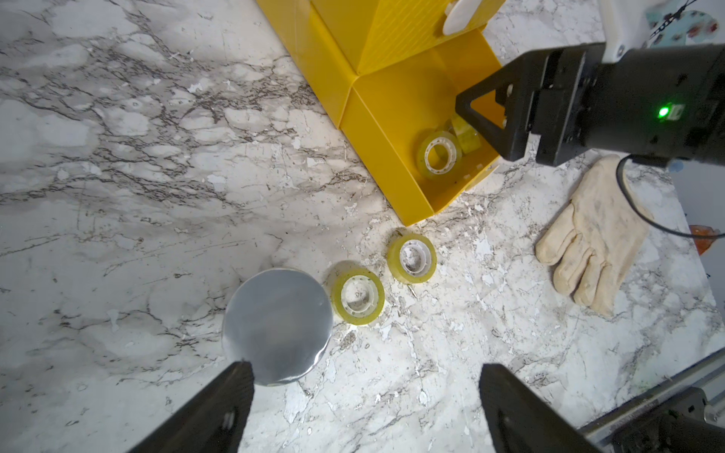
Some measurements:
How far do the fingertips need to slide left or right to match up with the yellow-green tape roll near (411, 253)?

Right 5.0 centimeters

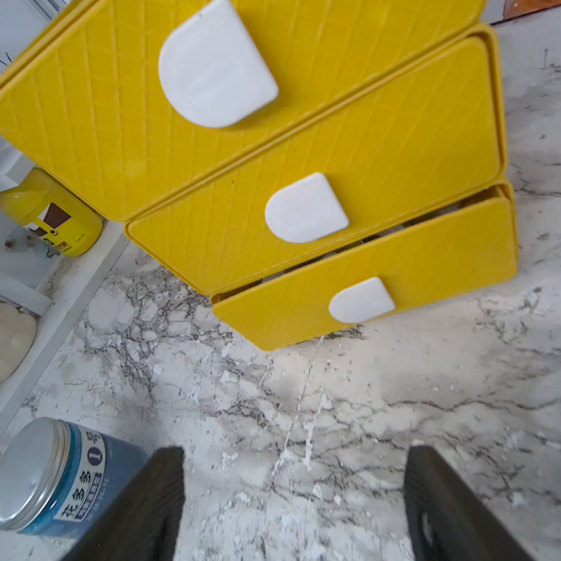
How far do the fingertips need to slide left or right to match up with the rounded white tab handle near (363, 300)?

Right 4.7 centimeters

